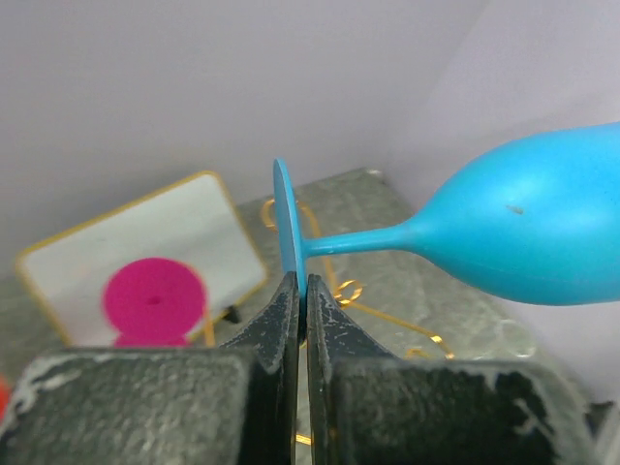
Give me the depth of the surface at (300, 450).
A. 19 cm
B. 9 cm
B. 9 cm
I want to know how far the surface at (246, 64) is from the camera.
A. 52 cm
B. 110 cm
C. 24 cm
A. 52 cm
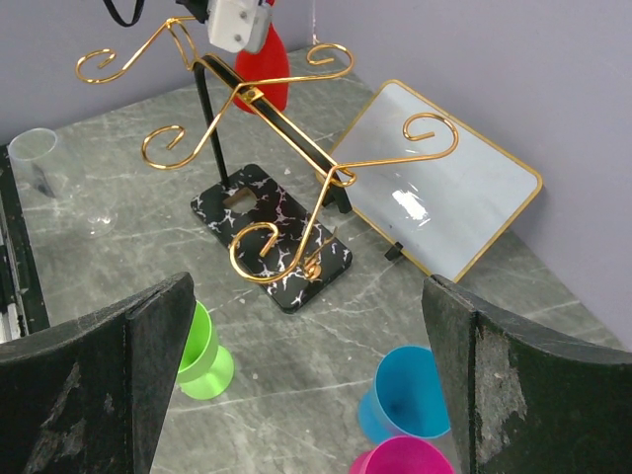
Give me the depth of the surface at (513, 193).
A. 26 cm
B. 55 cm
B. 55 cm
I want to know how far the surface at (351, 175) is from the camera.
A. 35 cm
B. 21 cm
A. 35 cm
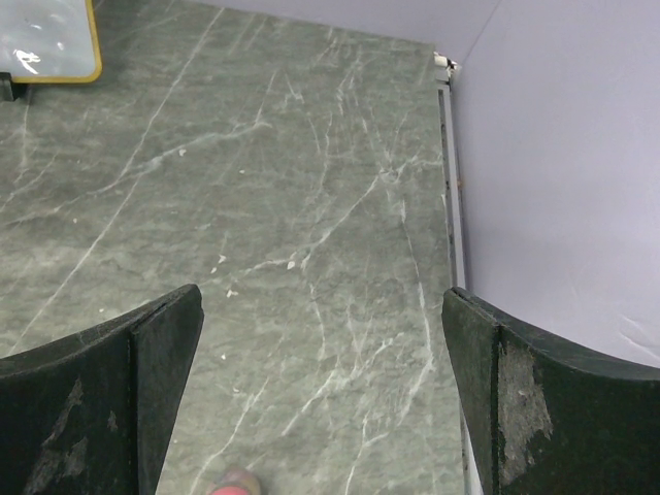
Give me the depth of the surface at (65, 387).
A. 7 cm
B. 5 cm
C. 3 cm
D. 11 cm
A. 7 cm
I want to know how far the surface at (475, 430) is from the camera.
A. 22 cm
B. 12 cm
B. 12 cm
